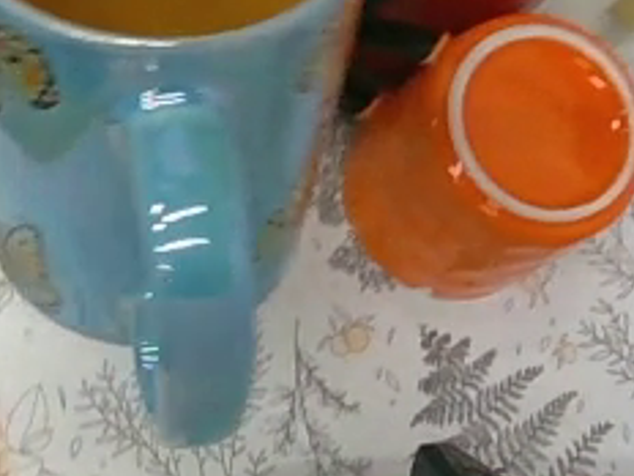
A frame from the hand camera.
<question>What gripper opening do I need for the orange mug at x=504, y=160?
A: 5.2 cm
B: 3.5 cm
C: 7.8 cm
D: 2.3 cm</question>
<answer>C</answer>
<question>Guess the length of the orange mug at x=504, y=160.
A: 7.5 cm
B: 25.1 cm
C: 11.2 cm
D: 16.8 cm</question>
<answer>C</answer>
